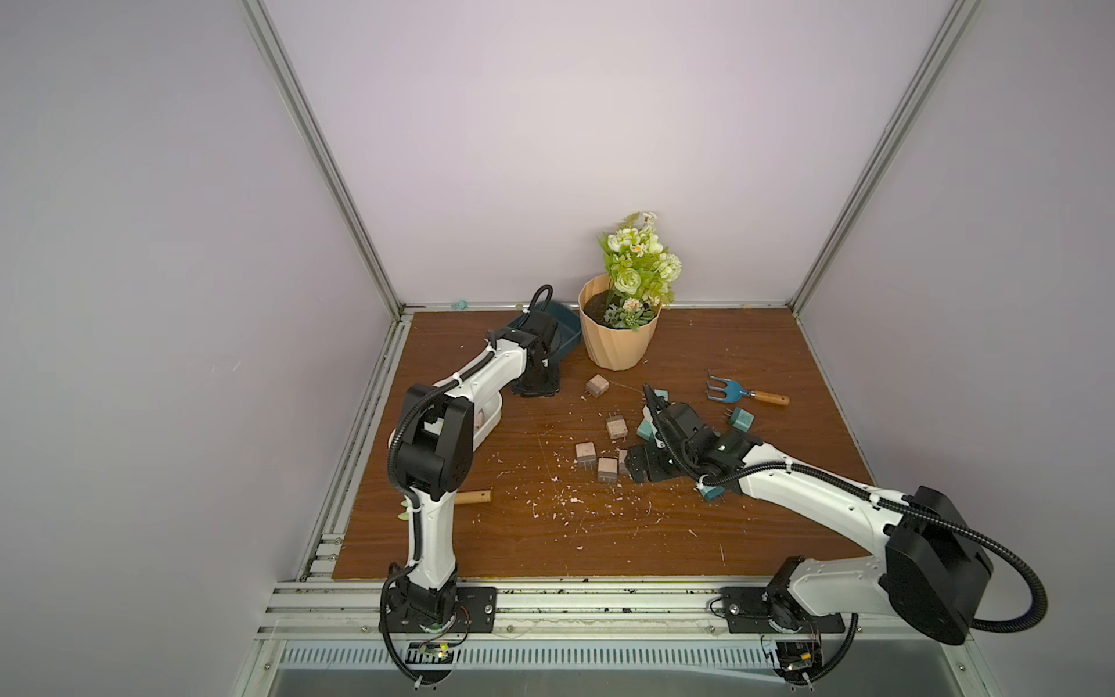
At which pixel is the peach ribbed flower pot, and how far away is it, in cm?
(613, 348), 99.1 cm
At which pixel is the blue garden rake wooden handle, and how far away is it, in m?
(734, 391), 1.047 m
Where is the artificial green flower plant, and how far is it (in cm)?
(643, 272), 91.9 cm
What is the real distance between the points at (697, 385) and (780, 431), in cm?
21.2
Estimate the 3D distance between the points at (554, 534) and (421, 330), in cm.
67.7
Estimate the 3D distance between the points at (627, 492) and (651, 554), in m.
0.125
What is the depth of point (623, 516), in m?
0.855
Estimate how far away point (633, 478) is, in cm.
75.9
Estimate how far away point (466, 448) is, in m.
0.553
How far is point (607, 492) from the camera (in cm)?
88.7
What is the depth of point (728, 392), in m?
1.043
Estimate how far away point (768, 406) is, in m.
1.018
